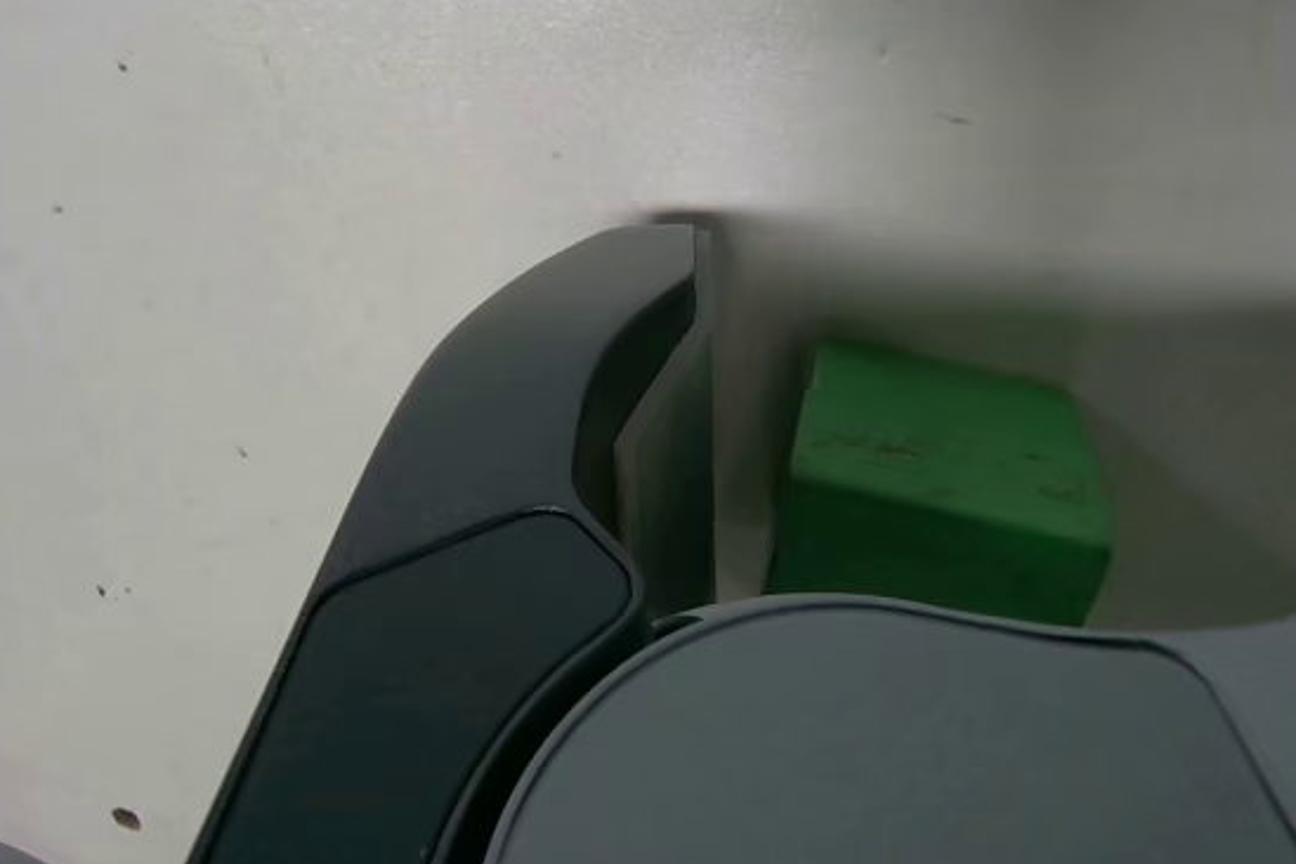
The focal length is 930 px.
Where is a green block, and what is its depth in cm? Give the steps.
Pixel: (945, 480)
Opposite edges: (792, 465), (1105, 505)
Apparent size = √((1105 - 792)² + (505 - 465)²) = 316 px
Physical size ≈ 4.0 cm
Depth = focal length · physical size / apparent size = 930 · 4.0 / 316 = 11.8 cm
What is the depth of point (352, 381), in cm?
16.7
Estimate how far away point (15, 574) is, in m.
0.215
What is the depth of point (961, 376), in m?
0.137
